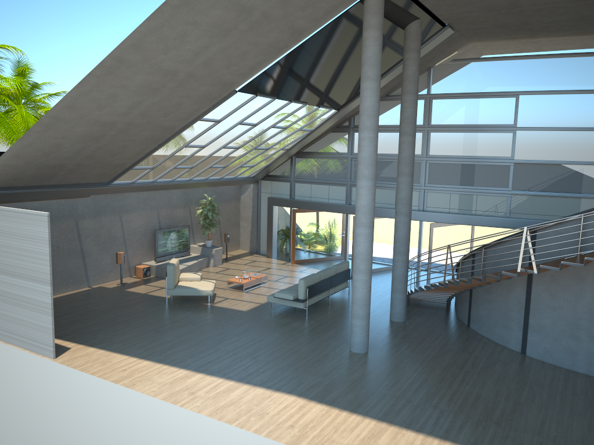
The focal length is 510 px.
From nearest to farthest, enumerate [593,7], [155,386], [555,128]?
[155,386] → [593,7] → [555,128]

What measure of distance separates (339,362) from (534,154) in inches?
335

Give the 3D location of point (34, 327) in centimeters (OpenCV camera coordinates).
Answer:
(-500, 200, 981)

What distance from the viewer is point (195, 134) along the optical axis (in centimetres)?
1254

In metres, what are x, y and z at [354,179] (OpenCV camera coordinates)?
(1.90, -1.40, 16.93)

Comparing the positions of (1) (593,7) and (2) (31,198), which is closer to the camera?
(1) (593,7)

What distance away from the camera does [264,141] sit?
50.4 ft

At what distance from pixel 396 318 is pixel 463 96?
688cm

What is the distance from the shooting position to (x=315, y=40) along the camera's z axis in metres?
10.3

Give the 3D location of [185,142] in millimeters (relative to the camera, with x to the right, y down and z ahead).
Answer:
(-2774, -1996, 12778)

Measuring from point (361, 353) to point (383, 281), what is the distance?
6.01m

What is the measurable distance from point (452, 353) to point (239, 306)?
5415 millimetres

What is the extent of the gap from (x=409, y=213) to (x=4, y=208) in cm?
848

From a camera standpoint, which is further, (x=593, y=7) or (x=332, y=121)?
(x=332, y=121)

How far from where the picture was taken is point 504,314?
35.4 ft

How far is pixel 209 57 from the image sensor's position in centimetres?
930

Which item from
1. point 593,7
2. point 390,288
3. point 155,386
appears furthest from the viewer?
point 390,288

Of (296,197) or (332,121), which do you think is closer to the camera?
(332,121)

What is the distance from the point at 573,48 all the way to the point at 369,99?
29.2 feet

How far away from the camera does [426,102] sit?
15.4m

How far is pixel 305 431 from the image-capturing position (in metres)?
7.34

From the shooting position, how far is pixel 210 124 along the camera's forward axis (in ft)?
40.4

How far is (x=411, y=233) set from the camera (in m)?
26.3
